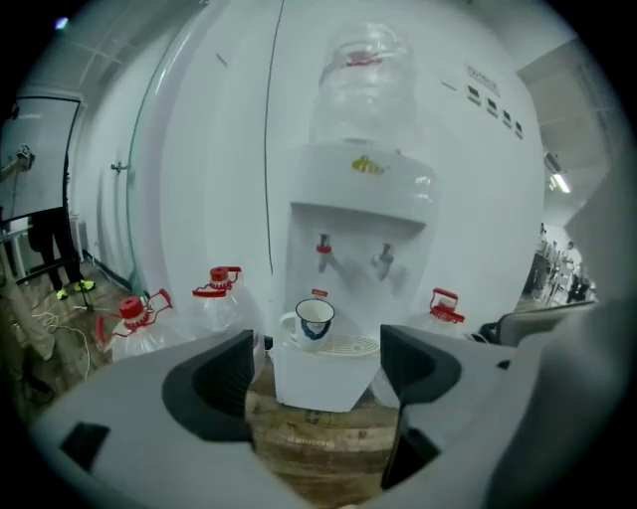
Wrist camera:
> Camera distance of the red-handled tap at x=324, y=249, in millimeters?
About 238 millimeters
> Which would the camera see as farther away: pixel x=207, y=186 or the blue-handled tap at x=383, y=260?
Pixel x=207, y=186
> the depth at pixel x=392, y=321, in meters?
About 0.307 meters
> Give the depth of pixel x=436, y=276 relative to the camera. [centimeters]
About 54.1 centimeters
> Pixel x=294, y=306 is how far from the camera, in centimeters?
About 30.9 centimeters
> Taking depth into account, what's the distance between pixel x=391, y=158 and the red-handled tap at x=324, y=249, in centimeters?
About 18.3 centimeters
